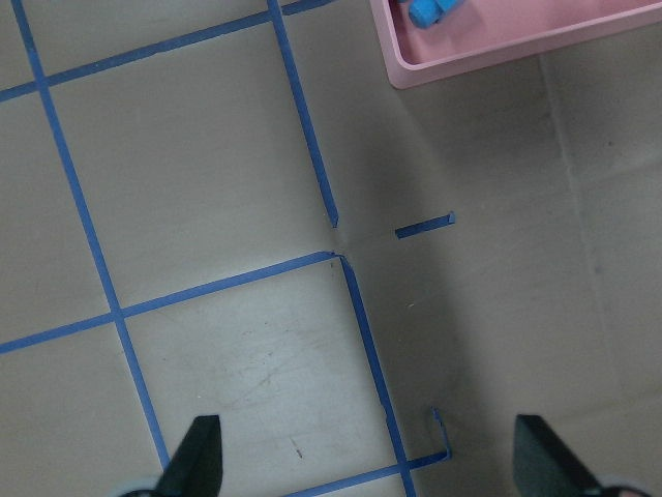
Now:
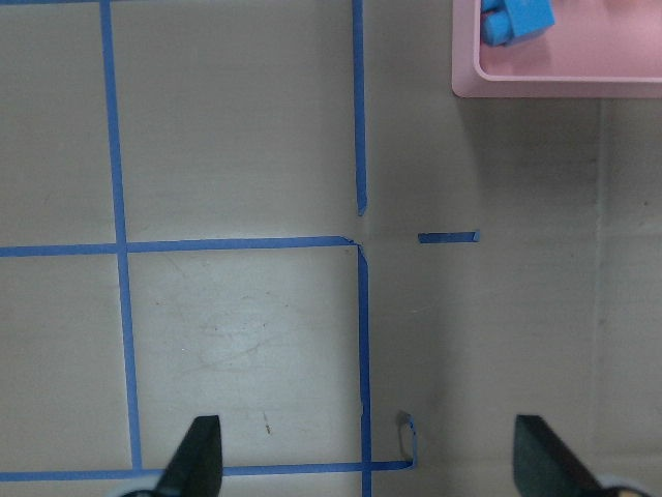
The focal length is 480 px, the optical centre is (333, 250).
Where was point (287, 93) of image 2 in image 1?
[234, 129]
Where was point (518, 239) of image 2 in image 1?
[493, 210]
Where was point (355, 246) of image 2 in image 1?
[337, 258]
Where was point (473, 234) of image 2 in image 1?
[447, 217]
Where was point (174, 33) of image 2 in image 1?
[114, 101]
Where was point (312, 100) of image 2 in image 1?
[260, 129]
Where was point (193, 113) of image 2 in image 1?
[152, 171]
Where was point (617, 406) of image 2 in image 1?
[635, 348]
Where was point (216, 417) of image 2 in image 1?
on the gripper
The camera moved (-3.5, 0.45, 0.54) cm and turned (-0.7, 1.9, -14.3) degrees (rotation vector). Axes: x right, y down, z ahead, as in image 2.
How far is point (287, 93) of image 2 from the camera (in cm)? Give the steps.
In image 1: (234, 129)
Lens distortion: small
Corrected for the turn = (234, 129) rotated by (0.7, -1.9, 14.3) degrees = (251, 99)
Shift in x = 251 - 287 = -36 px
Pixels from centre = 251 - 333 = -82 px
Depth = (focal length × move right - pixels from centre × move ahead) / shift = (480 × (-3.5) - (-82) × 0.54) / (-36) = (-1680 - (-44.28)) / (-36) = -1635.72 / (-36) = 45.4 cm
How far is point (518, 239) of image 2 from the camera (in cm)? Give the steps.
In image 1: (493, 210)
Lens distortion: small
Corrected for the turn = (493, 210) rotated by (0.7, -1.9, 14.3) degrees = (481, 243)
Shift in x = 481 - 518 = -37 px
Pixels from centre = 481 - 333 = 148 px
Depth = (focal length × move right - pixels from centre × move ahead) / shift = (480 × (-3.5) - 148 × 0.54) / (-37) = (-1680 - 79.92) / (-37) = -1759.92 / (-37) = 47.6 cm
